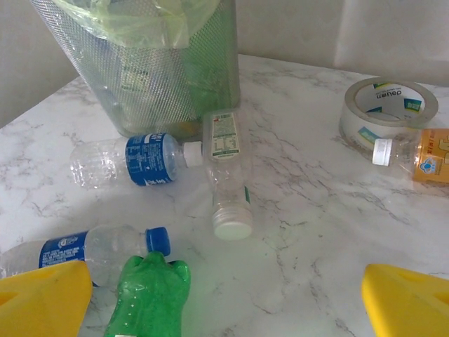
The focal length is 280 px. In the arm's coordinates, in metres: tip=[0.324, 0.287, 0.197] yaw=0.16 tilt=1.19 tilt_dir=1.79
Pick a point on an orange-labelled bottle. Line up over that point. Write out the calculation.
Orange-labelled bottle: pixel (421, 156)
Going straight down, the gripper lands: below the picture
Gap right in the picture: about 0.178 m
Gap up in the picture: about 0.161 m
Picture right, in the arm's axes = (cos(yaw), sin(yaw)) = (cos(0.16), sin(0.16)) = (0.987, 0.159)
Picture up, in the arm's axes = (-sin(yaw), cos(yaw)) = (-0.159, 0.987)
Move = gap right * picture right + gap up * picture up = 0.178 * (0.987, 0.159) + 0.161 * (-0.159, 0.987) = (0.150, 0.187) m
New position = tip + move = (0.324, 0.287) + (0.150, 0.187) = (0.474, 0.474) m
Distance to move = sqrt(0.150^2 + 0.187^2) = 0.240 m
Lined up already (within 0.02 m)? 0.240 >= 0.02, so no
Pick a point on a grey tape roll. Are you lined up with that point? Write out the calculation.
Grey tape roll: pixel (386, 105)
Going straight down, the gripper lands: below the picture
Gap right in the picture: about 0.202 m
Gap up in the picture: about 0.290 m
Picture right, in the arm's axes = (cos(yaw), sin(yaw)) = (cos(0.16), sin(0.16)) = (0.987, 0.159)
Picture up, in the arm's axes = (-sin(yaw), cos(yaw)) = (-0.159, 0.987)
Move = gap right * picture right + gap up * picture up = 0.202 * (0.987, 0.159) + 0.290 * (-0.159, 0.987) = (0.153, 0.318) m
New position = tip + move = (0.324, 0.287) + (0.153, 0.318) = (0.477, 0.605) m
Distance to move = sqrt(0.153^2 + 0.318^2) = 0.353 m
Lined up (within 0.02 m)? 0.353 >= 0.02, so no
